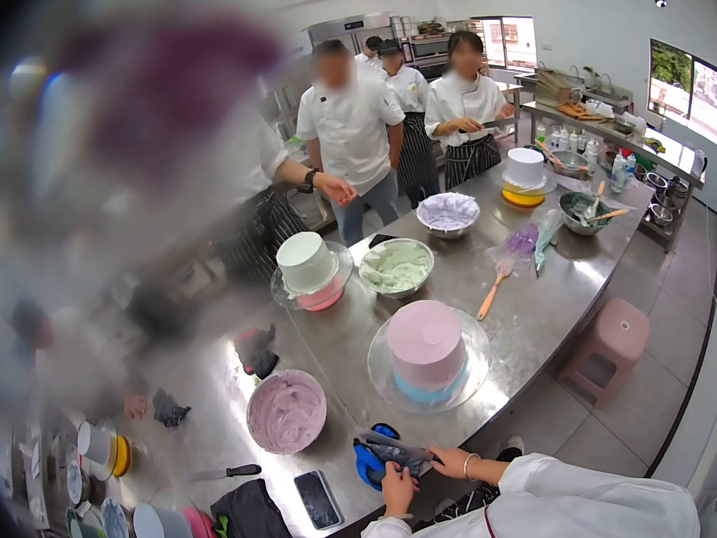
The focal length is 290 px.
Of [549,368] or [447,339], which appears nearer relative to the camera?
[447,339]

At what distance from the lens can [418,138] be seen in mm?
2066

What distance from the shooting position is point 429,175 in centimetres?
232.5

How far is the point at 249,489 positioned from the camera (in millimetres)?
567

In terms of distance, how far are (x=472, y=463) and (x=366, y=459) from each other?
23.6cm

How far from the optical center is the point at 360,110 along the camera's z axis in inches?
54.27

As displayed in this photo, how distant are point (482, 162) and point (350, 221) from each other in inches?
35.70

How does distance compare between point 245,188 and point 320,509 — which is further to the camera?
point 245,188

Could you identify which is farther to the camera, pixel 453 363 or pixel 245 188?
pixel 245 188

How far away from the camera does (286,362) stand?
0.852 m

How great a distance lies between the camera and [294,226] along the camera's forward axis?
1261 mm

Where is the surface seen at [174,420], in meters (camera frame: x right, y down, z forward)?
(-0.651, 0.508, 0.759)

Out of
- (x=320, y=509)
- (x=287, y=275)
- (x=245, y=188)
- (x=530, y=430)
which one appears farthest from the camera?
(x=530, y=430)

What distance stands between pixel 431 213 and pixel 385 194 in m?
0.711

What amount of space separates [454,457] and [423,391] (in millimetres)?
166

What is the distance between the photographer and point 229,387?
84.4 cm

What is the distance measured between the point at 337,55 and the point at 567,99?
2164mm

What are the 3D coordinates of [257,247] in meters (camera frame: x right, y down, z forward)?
(-0.400, -0.085, 1.108)

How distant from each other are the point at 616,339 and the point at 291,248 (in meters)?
1.432

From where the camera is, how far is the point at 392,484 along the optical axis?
0.476 meters

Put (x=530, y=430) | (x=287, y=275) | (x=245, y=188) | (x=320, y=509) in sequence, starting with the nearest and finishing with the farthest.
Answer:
(x=320, y=509)
(x=287, y=275)
(x=245, y=188)
(x=530, y=430)

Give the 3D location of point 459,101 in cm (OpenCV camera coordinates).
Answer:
(44.9, -79.3, 114.5)

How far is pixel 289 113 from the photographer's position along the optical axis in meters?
3.256
